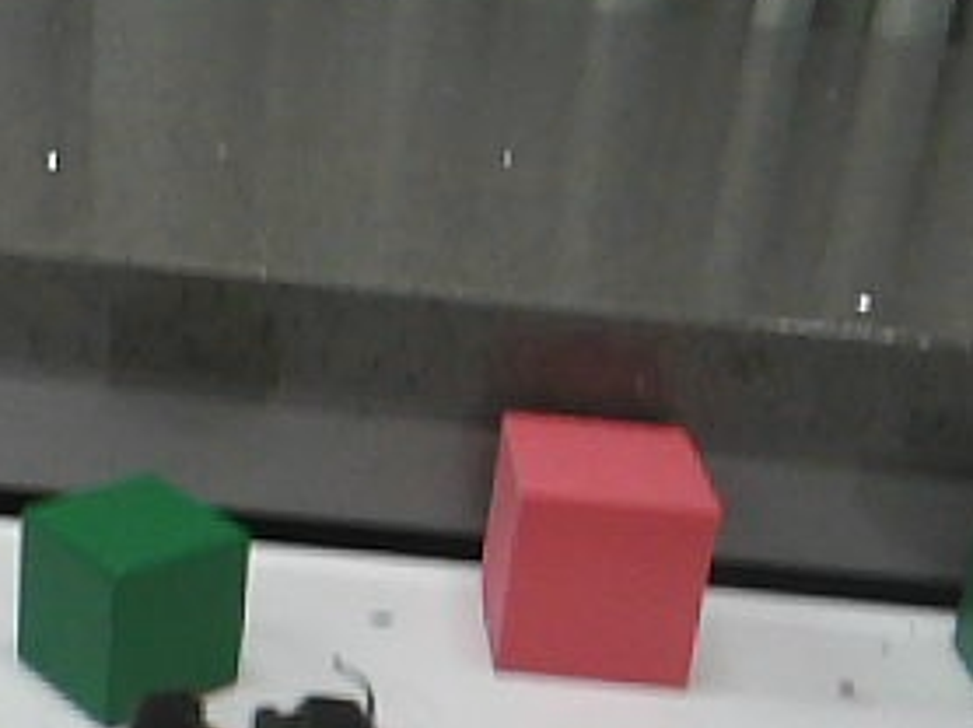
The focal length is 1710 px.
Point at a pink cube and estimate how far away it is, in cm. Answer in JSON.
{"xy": [603, 505], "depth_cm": 50.3}
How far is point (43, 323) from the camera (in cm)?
57.3
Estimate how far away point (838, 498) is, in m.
0.580
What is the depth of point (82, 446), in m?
0.592
